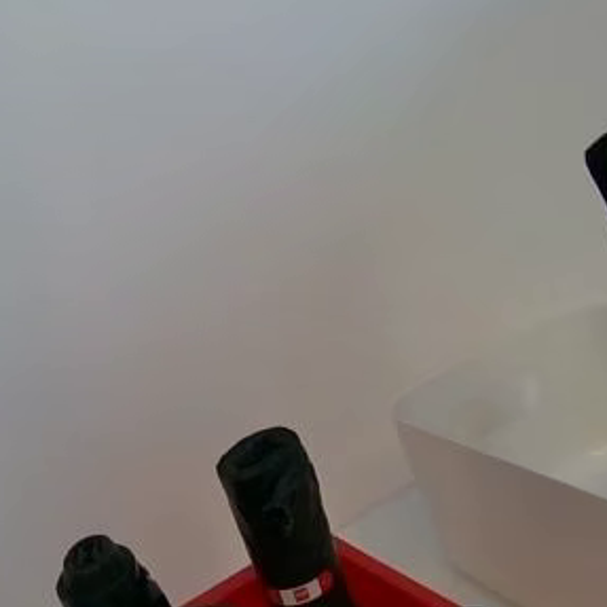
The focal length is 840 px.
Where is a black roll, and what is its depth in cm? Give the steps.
Location: (267, 472)
Opposite edges: (265, 586), (336, 558)
Apparent size = √((336 - 265)² + (586 - 558)²) = 76 px
Real size ≈ 3.8 cm
Distance = focal length · real size / apparent size = 840 · 3.8 / 76 = 42.0 cm
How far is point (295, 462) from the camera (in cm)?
40.0
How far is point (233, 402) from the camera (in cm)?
57.2
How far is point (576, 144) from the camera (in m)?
0.684
